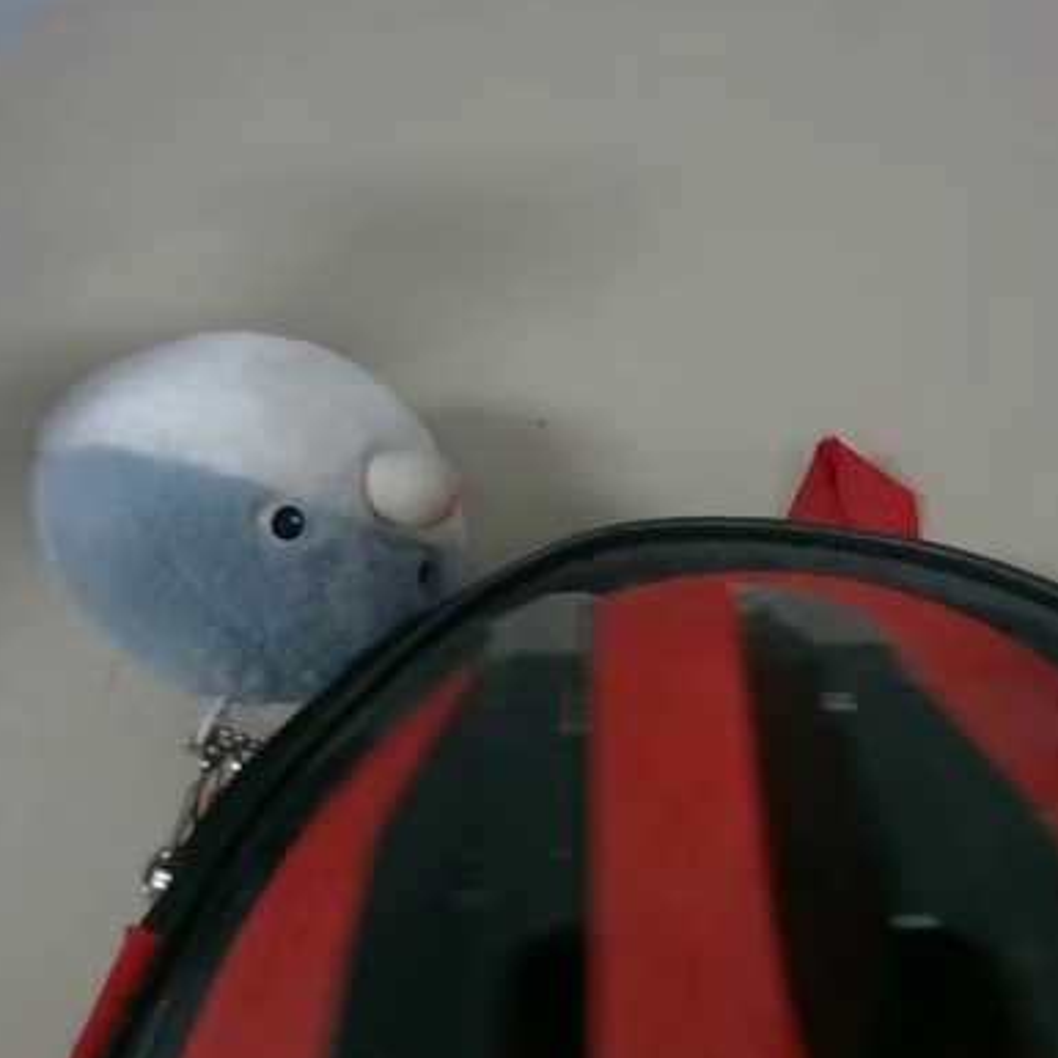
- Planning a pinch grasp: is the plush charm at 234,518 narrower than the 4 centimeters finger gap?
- No
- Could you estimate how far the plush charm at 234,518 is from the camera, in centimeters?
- Approx. 17.5 centimeters
